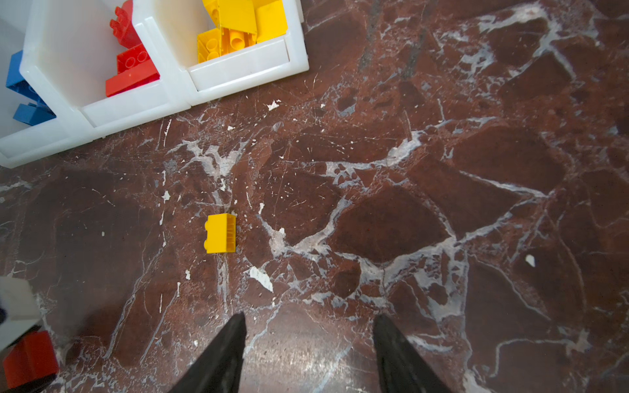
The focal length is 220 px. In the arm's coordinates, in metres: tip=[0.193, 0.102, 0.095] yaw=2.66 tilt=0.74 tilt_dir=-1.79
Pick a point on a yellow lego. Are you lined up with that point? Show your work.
Yellow lego: pixel (221, 223)
Spot straight below the gripper: (330, 291)
Offset right in the image ≈ -0.092 m
Offset up in the image ≈ 0.053 m
Image right, in the arm's axes = (cos(yaw), sin(yaw)) = (cos(2.66), sin(2.66)) = (-0.886, 0.463)
Image up, in the arm's axes = (-sin(yaw), cos(yaw)) = (-0.463, -0.886)
Move = offset right * image right + offset up * image up = -0.092 * (-0.886, 0.463) + 0.053 * (-0.463, -0.886) = (0.057, -0.090) m
Goal = tip + move = (0.193, 0.102) + (0.057, -0.090) = (0.250, 0.012) m
Distance to move = sqrt(0.057^2 + (-0.090)^2) = 0.107 m
Lined up (within 0.02 m)? 0.107 >= 0.02, so no
